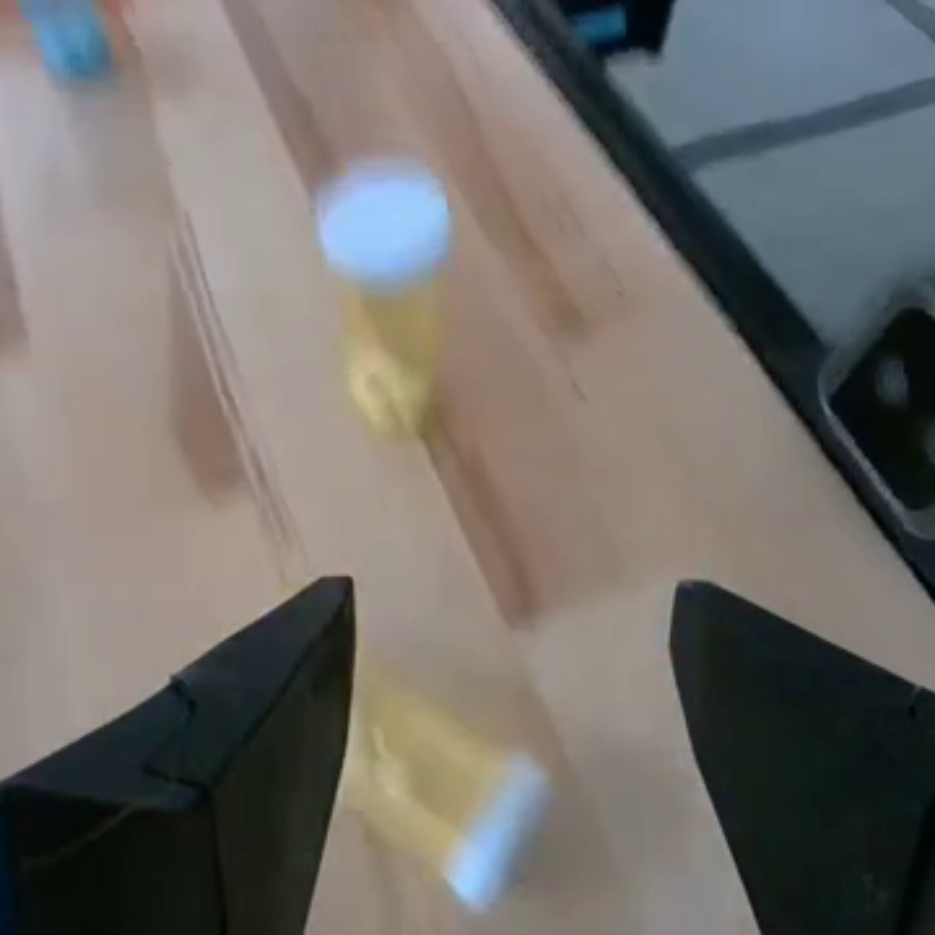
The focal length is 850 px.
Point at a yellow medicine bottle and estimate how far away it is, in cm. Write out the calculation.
Pixel: (427, 775)
Edge pixels: (393, 844), (462, 726)
Size in pixels = √((462 - 393)² + (844 - 726)²) = 137 px
Physical size ≈ 2.7 cm
Distance from the camera = focal length × physical size / size in pixels = 850 × 2.7 / 137 = 16.8 cm
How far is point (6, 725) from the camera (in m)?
0.174
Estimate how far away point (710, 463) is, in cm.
21.3
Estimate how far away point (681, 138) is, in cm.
152.4
